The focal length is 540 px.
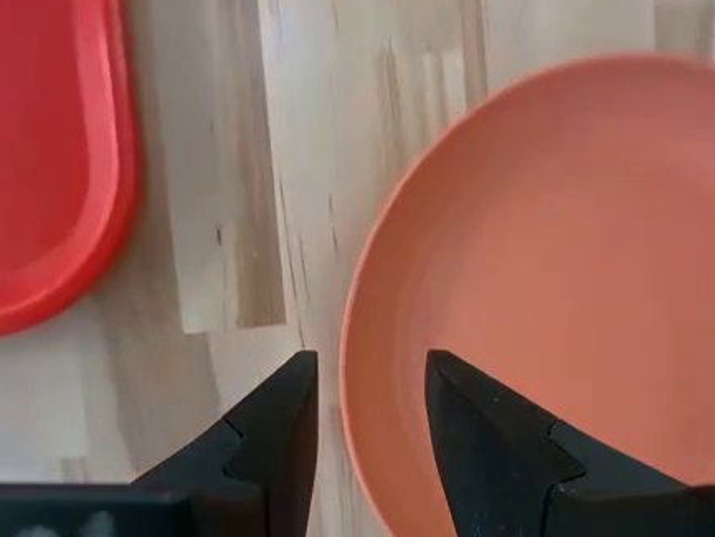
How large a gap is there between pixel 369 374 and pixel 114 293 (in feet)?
0.365

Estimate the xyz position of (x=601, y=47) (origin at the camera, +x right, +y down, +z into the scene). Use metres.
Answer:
(0.112, -0.102, 0.253)

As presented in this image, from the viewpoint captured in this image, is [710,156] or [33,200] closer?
[33,200]

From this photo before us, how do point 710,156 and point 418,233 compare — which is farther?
point 710,156

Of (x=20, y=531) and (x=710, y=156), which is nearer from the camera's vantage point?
(x=20, y=531)

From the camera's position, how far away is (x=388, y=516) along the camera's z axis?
0.707 feet

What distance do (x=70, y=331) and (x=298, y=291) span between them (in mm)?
96

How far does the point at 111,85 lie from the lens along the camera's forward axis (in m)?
0.195

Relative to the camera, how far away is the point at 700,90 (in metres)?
0.237

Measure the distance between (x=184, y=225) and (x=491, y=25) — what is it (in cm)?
16.1

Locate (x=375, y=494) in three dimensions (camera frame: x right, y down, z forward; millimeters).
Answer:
(7, 92, 215)

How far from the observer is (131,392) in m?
0.220

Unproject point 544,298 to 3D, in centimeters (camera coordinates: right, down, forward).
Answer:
(8.7, 1.4, 25.3)

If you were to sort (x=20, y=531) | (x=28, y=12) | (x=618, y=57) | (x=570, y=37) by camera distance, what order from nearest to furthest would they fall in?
(x=20, y=531) → (x=28, y=12) → (x=618, y=57) → (x=570, y=37)

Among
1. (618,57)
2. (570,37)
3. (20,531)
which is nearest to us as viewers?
(20,531)

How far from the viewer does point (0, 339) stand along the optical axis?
209 mm

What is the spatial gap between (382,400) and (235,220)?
9.9 cm

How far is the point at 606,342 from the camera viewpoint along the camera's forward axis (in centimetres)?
26.0

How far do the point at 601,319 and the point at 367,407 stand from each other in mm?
122

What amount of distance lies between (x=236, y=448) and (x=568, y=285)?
22.3 cm

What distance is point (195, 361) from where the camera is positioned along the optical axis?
0.737 feet

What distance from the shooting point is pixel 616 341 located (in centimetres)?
26.1

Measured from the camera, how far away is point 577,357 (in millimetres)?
257
